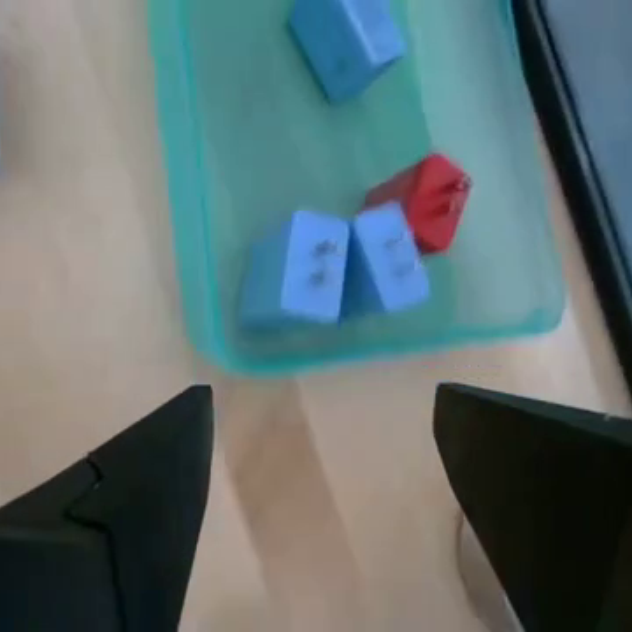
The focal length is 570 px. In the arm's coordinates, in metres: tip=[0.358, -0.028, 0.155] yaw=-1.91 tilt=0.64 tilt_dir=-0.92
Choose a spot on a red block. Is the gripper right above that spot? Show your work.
Red block: pixel (430, 197)
Spot straight below the gripper: (163, 411)
Offset right in the image ≈ 0.113 m
Offset up in the image ≈ 0.100 m
Image right, in the arm's axes = (cos(yaw), sin(yaw)) = (cos(-1.91), sin(-1.91)) = (-0.333, -0.943)
Image up, in the arm's axes = (-sin(yaw), cos(yaw)) = (0.943, -0.333)
Move = offset right × image right + offset up × image up = 0.113 × (-0.333, -0.943) + 0.100 × (0.943, -0.333) = (0.057, -0.140) m
Goal = tip + move = (0.358, -0.028) + (0.057, -0.140) = (0.415, -0.168) m
Distance to move = √(0.057² + (-0.140)²) = 0.151 m
Lined up (within 0.02 m)? 0.151 ≥ 0.02, so no
